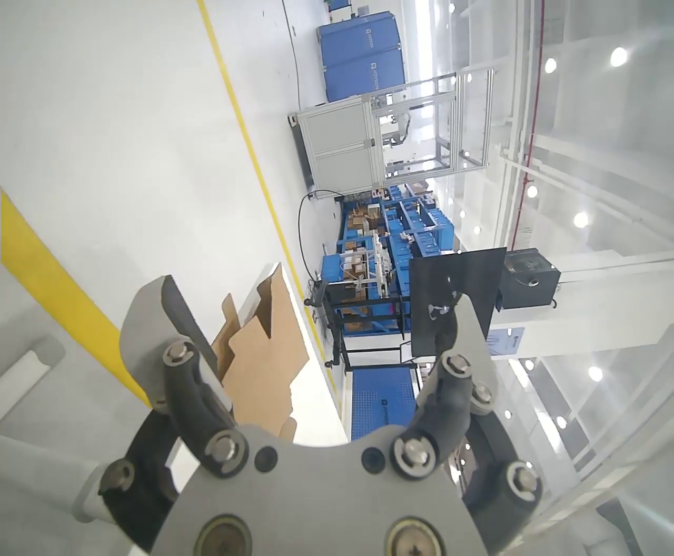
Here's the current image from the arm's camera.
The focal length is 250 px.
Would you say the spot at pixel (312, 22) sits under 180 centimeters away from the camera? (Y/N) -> N
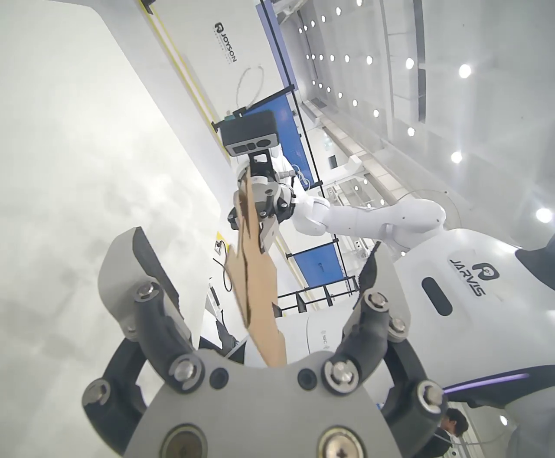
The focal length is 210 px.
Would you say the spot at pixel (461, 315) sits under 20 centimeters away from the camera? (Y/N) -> N
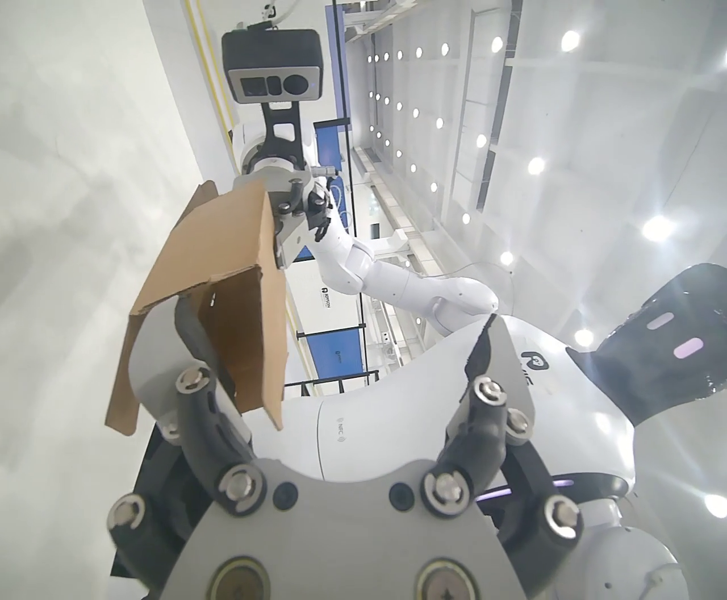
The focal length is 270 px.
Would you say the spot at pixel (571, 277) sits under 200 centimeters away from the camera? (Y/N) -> N
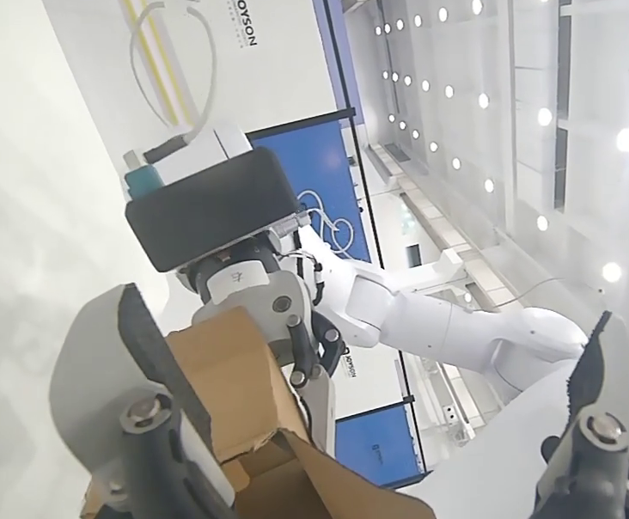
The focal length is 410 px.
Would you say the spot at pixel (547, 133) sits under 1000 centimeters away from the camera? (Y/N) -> Y
